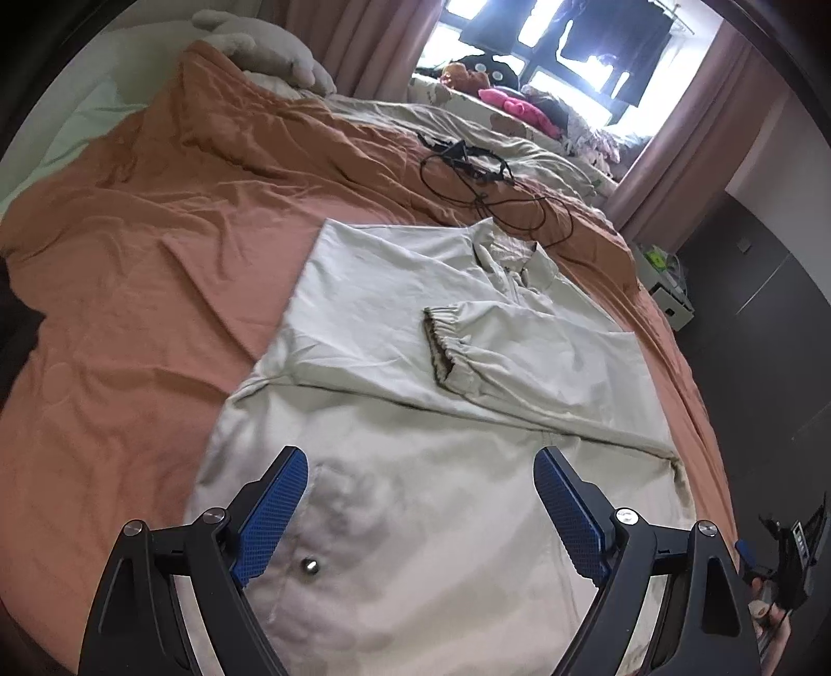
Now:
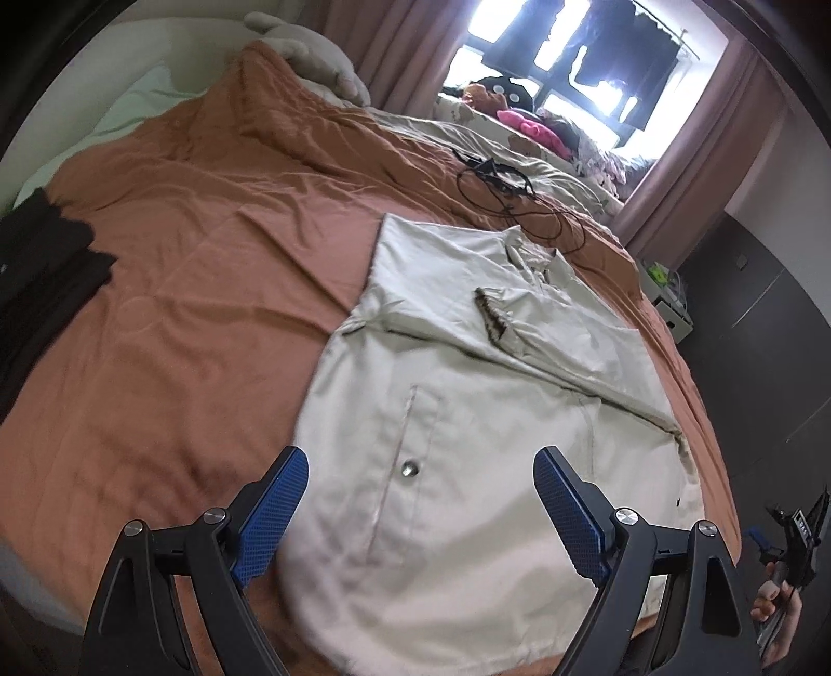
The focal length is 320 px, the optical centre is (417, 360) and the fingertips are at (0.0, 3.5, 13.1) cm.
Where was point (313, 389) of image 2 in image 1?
[198, 478]
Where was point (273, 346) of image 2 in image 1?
[171, 418]
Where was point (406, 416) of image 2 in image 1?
[308, 502]
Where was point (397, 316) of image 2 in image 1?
[306, 368]
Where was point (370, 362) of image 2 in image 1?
[271, 432]
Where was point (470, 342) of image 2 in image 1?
[403, 390]
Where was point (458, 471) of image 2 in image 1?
[372, 564]
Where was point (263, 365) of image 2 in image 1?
[159, 443]
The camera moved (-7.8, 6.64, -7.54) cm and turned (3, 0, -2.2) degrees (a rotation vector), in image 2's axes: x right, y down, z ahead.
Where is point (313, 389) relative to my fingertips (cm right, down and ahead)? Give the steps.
Same point in image 1: (198, 478)
Lens distortion: too large to triangulate
Depth ≈ 26.6 cm
Right of the camera ≈ -9.0 cm
Down from the camera ≈ 2.5 cm
Offset = (right, down, depth) - fingertips = (-9.0, 2.5, 26.6) - (0.0, 3.5, 13.1) = (-9.0, -1.0, 13.5) cm
Between the fingers? no
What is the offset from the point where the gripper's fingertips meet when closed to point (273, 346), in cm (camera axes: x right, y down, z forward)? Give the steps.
Same point in image 1: (171, 418)
Lens distortion: too large to triangulate
Depth ≈ 28.6 cm
Right of the camera ≈ -13.9 cm
Down from the camera ≈ -1.4 cm
Offset = (right, down, depth) - fingertips = (-13.9, -1.4, 28.6) - (0.0, 3.5, 13.1) = (-13.9, -4.9, 15.5) cm
Between the fingers? no
